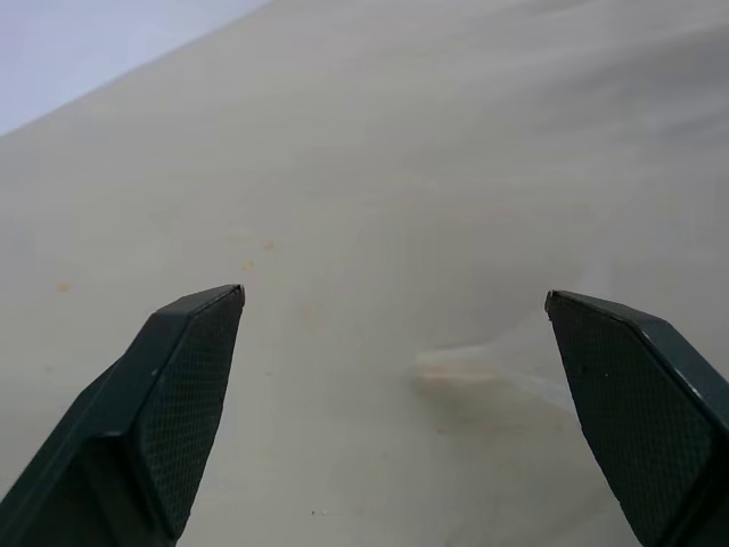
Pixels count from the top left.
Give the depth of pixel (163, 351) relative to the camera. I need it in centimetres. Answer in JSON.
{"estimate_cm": 6.5}
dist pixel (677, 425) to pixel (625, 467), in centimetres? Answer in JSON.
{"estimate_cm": 1.5}
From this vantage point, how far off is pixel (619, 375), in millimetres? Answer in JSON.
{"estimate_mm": 75}
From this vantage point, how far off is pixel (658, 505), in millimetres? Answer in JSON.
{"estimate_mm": 65}
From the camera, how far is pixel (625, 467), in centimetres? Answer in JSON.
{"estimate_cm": 7.2}
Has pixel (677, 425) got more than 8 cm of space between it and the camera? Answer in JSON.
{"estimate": false}
